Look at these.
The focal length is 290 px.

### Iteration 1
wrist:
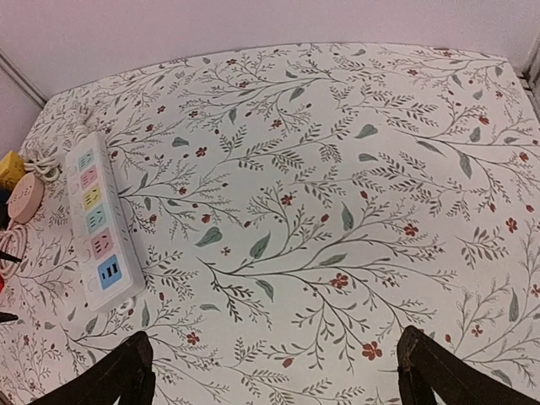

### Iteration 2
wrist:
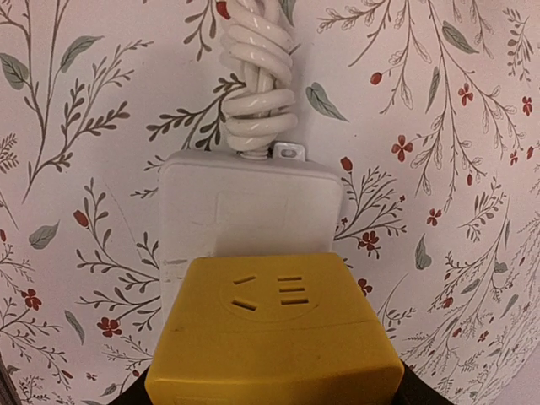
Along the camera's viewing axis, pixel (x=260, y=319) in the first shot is 0.267 m out.
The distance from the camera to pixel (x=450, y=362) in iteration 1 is 0.063 m.
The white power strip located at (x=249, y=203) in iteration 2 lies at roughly 0.121 m from the camera.
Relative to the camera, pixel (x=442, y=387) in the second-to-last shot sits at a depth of 0.060 m.
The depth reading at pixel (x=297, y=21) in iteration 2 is 0.123 m.
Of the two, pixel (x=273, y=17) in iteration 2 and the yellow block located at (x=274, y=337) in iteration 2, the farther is pixel (x=273, y=17) in iteration 2.
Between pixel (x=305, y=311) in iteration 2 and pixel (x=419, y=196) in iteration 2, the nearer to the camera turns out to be pixel (x=305, y=311) in iteration 2.
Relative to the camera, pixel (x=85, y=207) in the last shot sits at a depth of 0.134 m.
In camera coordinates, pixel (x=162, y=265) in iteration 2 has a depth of 0.124 m.
